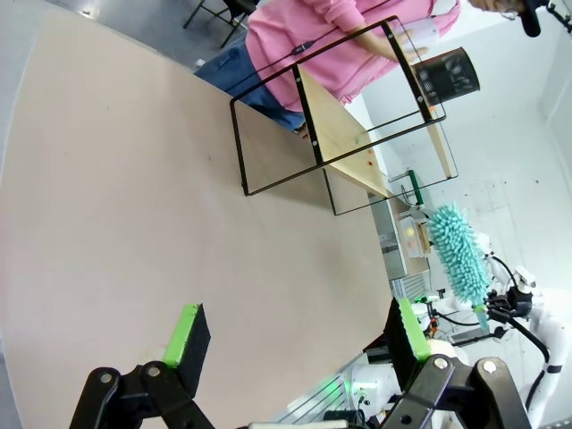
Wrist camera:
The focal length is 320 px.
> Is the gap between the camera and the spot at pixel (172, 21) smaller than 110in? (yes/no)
yes
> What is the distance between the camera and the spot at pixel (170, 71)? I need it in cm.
approximately 46.4cm
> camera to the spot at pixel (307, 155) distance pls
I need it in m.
approximately 0.851m
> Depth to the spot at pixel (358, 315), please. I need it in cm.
approximately 85.3cm
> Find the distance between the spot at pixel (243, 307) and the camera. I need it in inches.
approximately 18.3in
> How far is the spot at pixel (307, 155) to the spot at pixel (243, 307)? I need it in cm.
approximately 51.2cm
